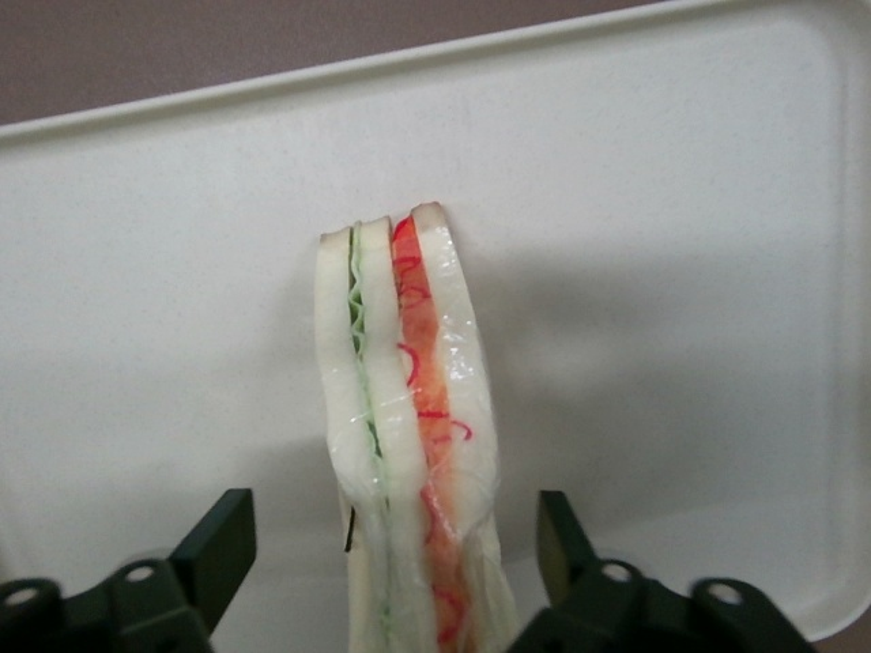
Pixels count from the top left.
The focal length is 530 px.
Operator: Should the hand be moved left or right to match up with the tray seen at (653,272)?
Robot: Easy: right.
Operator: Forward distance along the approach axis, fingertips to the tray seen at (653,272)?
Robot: Something like 0.051 m.
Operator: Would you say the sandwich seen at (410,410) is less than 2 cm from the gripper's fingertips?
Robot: No
